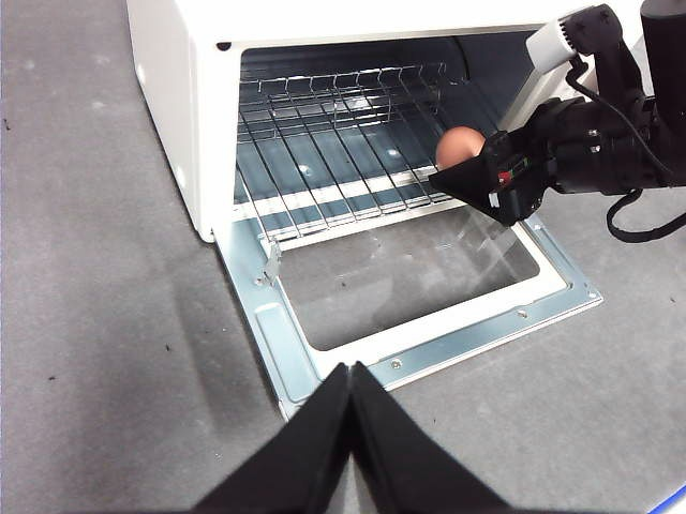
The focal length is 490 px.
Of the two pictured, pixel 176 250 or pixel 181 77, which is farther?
pixel 176 250

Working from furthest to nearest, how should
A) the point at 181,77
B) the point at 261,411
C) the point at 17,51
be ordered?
the point at 17,51 > the point at 261,411 > the point at 181,77

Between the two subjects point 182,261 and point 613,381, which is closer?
point 182,261

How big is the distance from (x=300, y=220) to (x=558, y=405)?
0.262 metres

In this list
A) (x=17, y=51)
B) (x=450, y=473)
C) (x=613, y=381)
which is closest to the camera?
(x=450, y=473)

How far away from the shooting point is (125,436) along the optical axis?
0.313m

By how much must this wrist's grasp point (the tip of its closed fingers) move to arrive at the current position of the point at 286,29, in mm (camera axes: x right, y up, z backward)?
(-34, 147, -128)

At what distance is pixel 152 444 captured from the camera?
0.314 m

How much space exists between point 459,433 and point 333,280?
15.7 centimetres

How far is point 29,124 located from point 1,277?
16.1 centimetres

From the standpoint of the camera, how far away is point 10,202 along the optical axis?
1.267 ft

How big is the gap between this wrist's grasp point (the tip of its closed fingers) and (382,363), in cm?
22.4

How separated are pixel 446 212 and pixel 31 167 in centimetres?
37.6

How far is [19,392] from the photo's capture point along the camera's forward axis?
12.27 inches

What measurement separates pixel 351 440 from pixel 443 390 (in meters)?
0.293

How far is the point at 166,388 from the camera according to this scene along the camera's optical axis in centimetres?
33.5

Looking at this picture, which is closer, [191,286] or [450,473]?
[450,473]

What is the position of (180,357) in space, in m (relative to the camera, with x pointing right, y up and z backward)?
(-0.122, -0.071, -0.350)

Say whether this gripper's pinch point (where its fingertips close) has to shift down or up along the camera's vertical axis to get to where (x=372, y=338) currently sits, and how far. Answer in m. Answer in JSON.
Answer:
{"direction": "down", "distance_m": 0.029}

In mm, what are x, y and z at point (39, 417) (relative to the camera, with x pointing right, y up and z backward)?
(-196, -100, -307)

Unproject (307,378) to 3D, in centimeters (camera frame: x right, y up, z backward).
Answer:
(-2.9, -8.1, -32.4)

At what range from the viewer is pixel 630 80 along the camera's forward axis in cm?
32.2

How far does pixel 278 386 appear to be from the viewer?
1.040ft

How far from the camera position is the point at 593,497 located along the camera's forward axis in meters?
0.364

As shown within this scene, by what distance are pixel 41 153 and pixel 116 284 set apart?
0.150 m

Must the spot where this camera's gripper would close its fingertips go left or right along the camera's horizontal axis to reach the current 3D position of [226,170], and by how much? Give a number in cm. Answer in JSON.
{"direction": "left", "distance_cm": 8.2}

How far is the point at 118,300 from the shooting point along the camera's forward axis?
1.188 ft
